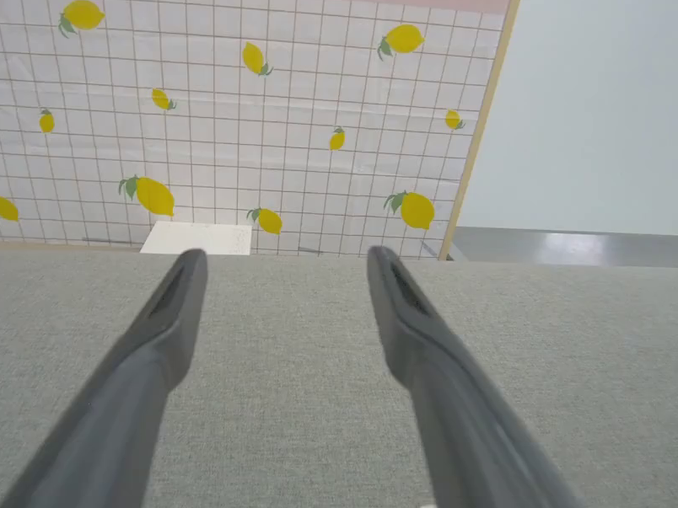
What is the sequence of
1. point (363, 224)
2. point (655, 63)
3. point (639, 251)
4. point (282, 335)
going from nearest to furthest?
point (282, 335) < point (363, 224) < point (655, 63) < point (639, 251)

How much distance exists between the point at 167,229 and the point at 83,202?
19.7cm

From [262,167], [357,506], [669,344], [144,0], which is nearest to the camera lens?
[357,506]

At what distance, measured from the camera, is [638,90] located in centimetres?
109.6

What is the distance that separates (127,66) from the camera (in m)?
0.71

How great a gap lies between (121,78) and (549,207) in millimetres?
1133

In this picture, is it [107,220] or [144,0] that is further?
[107,220]

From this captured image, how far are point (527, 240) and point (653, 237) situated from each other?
1.335 feet

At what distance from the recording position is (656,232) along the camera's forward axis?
134.3 centimetres

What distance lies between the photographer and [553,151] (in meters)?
1.15

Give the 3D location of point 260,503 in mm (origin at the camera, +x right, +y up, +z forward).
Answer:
(-40, -127, 211)

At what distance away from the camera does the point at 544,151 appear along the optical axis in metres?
1.14

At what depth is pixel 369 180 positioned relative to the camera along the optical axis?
910 millimetres

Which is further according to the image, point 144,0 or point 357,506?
point 144,0

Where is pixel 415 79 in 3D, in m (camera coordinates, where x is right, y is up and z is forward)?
(0.146, 0.340, 0.819)

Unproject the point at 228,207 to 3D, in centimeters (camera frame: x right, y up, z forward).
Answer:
(-24.4, 10.4, 89.3)

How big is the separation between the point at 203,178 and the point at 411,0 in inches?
20.58

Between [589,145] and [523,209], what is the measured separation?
8.76 inches

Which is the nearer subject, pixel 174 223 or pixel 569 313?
pixel 569 313

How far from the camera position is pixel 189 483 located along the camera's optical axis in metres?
0.21

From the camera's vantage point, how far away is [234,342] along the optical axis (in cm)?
30.5

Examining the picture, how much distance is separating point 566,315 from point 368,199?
1.898 feet

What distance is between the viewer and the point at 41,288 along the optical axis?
330 mm
